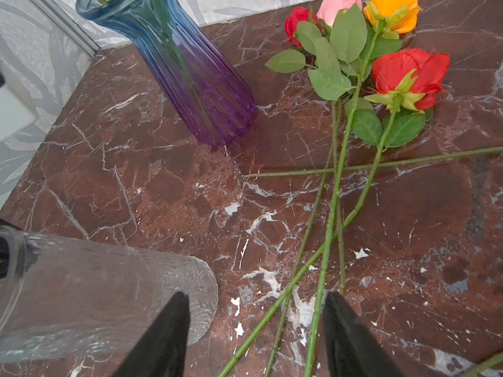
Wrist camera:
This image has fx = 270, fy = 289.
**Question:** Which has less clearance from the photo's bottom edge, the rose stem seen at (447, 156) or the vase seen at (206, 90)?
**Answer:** The rose stem.

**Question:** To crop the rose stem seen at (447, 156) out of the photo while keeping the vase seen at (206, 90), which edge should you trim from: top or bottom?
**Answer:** Bottom.

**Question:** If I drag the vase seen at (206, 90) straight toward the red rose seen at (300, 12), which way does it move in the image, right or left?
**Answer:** Right.

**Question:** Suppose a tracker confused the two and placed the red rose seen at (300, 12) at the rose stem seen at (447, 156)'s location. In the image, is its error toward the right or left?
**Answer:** Right.

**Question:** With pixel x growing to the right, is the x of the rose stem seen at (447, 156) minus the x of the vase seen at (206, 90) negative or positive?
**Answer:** Positive.

